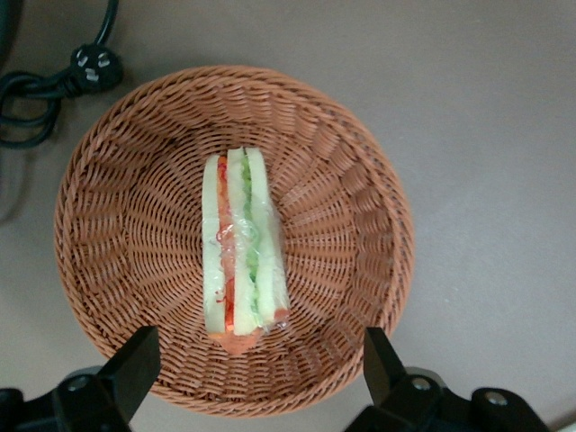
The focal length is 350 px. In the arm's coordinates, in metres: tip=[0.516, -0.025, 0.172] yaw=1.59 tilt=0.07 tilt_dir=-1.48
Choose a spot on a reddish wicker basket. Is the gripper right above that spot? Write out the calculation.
Reddish wicker basket: at (118, 162)
Spot straight below the gripper: (284, 262)
Gap right in the picture ≈ -0.146 m
Gap up in the picture ≈ 0.080 m
Picture right, in the arm's axes = (cos(yaw), sin(yaw)) = (cos(1.59), sin(1.59)) = (-0.019, 1.000)
Picture up, in the arm's axes = (-sin(yaw), cos(yaw)) = (-1.000, -0.019)
Move = gap right × picture right + gap up × picture up = -0.146 × (-0.019, 1.000) + 0.080 × (-1.000, -0.019) = (-0.077, -0.148) m
New position = tip + move = (0.516, -0.025) + (-0.077, -0.148) = (0.439, -0.173) m
Distance to move = √((-0.077)² + (-0.148)²) = 0.167 m
Lined up (within 0.02 m)? 0.167 ≥ 0.02, so no
